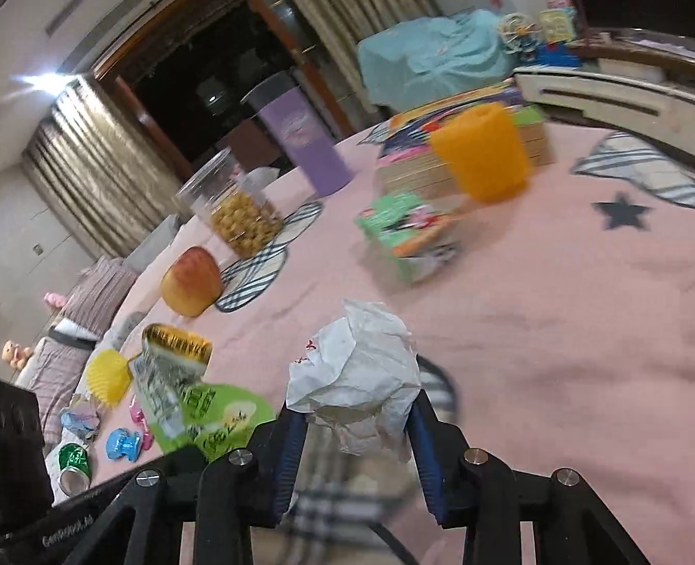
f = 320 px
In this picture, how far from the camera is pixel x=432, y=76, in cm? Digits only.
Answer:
141.4
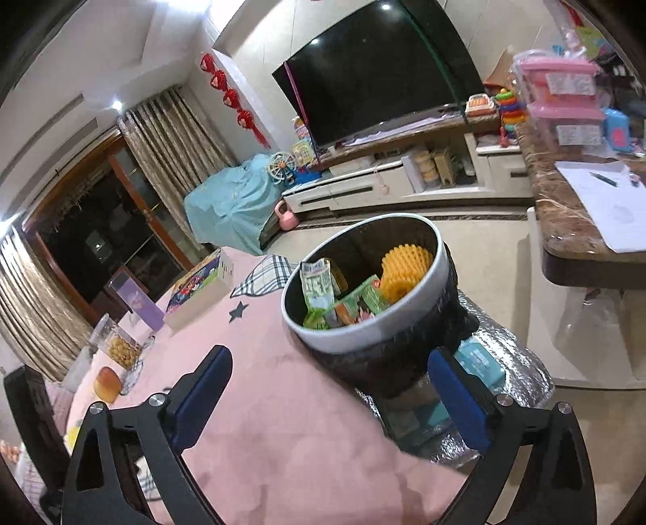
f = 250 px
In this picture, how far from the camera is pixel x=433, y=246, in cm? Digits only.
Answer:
27.0
